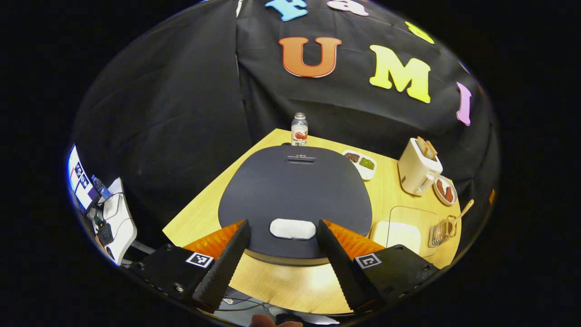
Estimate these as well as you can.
Can you tell if the surface at x=225, y=122 is more than 2 meters away from the camera? Write 1 for yes and 0 for no. 0
When you look at this picture and think about how far things are from the camera, which would you say is nearer, the small bottle at x=299, y=129 or the surface at x=265, y=159? surface at x=265, y=159
The surface at x=372, y=207 — depth, in m? 0.371
